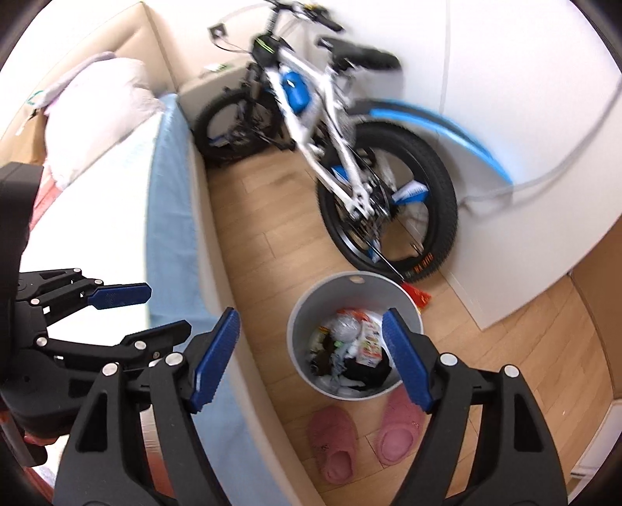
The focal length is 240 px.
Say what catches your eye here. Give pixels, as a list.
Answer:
- red wrapper (418,297)

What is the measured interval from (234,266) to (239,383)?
1.745 ft

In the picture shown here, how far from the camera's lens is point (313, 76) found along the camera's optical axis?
0.524 metres

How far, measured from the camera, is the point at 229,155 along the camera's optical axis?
1.076 m

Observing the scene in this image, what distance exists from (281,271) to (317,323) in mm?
249

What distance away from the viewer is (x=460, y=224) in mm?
499

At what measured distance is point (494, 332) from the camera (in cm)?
53.9

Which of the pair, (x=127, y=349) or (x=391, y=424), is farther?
(x=391, y=424)

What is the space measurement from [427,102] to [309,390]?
2.486 ft

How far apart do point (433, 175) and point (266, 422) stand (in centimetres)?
56.4

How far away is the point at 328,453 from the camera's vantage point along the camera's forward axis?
16.05 inches

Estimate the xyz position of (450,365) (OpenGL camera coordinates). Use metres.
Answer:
(0.048, -0.039, -0.065)

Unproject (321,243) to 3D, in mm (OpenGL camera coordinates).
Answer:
(38, 25, -810)

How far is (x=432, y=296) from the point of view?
0.645 m

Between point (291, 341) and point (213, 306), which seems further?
point (213, 306)

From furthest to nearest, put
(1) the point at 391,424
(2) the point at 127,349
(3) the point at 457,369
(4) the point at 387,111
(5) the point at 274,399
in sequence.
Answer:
1. (5) the point at 274,399
2. (1) the point at 391,424
3. (4) the point at 387,111
4. (2) the point at 127,349
5. (3) the point at 457,369

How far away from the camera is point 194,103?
0.830m

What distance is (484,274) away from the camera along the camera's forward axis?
1.558ft
